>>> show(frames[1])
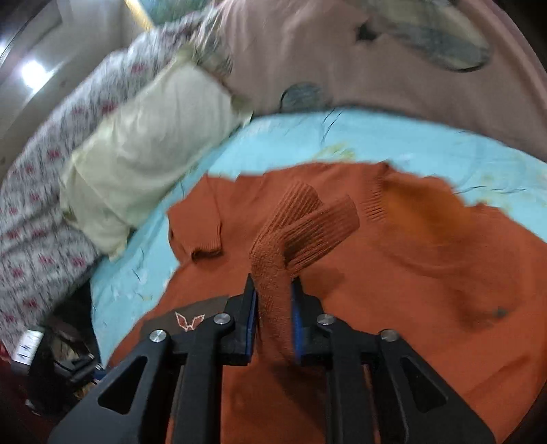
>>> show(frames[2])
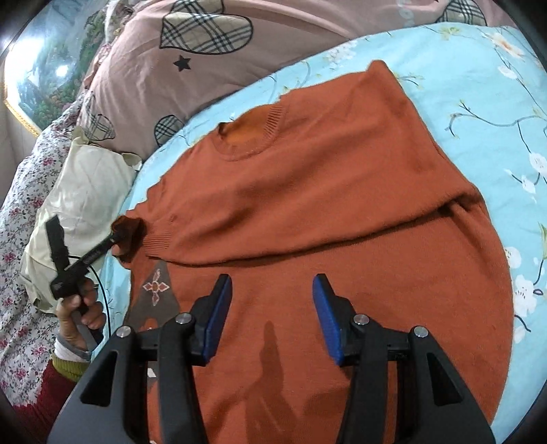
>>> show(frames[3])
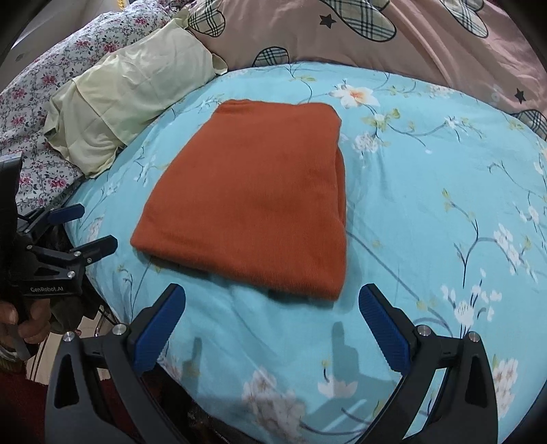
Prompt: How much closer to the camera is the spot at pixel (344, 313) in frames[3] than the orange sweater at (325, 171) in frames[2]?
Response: 0.055 metres

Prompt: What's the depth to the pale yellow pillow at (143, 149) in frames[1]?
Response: 0.417 metres

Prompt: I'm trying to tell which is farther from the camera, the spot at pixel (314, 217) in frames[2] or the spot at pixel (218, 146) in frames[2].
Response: The spot at pixel (218, 146) in frames[2]

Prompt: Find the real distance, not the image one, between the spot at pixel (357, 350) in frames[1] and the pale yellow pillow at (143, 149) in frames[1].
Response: 0.543 metres

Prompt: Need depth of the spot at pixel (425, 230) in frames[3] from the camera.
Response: 0.162 metres

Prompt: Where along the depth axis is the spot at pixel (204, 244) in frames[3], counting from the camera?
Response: 0.182 metres

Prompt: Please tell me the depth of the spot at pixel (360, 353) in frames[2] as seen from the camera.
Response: 0.060 metres

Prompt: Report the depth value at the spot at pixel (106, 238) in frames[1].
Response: 0.443 metres

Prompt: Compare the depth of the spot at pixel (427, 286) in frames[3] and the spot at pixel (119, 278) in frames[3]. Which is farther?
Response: The spot at pixel (119, 278) in frames[3]

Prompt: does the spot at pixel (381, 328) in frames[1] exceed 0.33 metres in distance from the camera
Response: No

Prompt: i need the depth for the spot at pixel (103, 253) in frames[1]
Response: 0.453 metres

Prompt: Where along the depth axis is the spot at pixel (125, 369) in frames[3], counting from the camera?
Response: 0.043 metres

